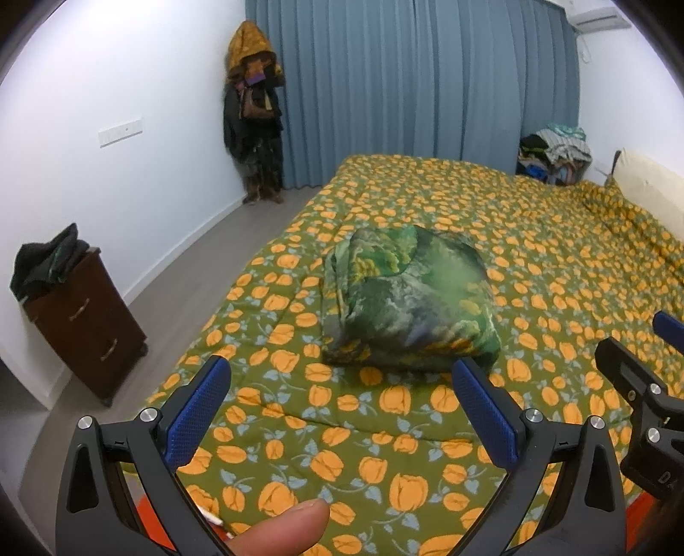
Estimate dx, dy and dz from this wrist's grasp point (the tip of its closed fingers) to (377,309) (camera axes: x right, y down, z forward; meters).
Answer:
(0.046, -0.004, 0.181)

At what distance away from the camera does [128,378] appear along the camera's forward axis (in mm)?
871

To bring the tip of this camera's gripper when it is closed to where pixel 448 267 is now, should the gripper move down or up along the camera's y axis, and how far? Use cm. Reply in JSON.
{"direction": "up", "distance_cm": 5.8}

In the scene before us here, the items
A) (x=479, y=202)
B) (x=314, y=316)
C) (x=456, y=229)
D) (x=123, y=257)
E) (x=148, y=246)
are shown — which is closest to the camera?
(x=314, y=316)

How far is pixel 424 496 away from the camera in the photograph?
8.63 inches

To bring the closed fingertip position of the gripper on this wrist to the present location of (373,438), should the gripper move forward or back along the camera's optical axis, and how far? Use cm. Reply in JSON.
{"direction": "forward", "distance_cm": 16.1}

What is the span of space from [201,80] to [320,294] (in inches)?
81.07

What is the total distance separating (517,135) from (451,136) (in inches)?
24.00

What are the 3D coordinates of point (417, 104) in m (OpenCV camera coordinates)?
(0.654, -1.477, 1.758)

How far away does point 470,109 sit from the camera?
165.1 centimetres

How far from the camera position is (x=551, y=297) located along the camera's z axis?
0.475 meters

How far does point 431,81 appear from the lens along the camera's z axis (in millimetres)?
1600

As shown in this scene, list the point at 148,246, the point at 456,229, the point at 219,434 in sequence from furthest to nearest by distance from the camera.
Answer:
the point at 148,246 → the point at 456,229 → the point at 219,434

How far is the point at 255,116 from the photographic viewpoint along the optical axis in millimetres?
1701

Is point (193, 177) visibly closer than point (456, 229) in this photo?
No

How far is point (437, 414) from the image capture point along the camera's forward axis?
0.298 m

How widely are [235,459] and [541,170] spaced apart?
2.623 meters

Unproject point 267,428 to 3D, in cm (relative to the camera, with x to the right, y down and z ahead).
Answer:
(-9.7, 19.8, 31.1)

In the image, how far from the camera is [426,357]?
1.043 ft

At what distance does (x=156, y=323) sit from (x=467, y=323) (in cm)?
143.0

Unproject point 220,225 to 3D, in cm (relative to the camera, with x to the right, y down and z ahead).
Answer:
(-98.0, -47.7, 200.3)

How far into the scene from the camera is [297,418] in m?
0.323

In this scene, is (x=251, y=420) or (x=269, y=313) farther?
(x=269, y=313)

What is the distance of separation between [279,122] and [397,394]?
7.539 ft

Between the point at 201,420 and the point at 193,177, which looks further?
the point at 193,177

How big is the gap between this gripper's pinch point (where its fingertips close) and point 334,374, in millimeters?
265

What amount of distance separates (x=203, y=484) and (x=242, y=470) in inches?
2.22
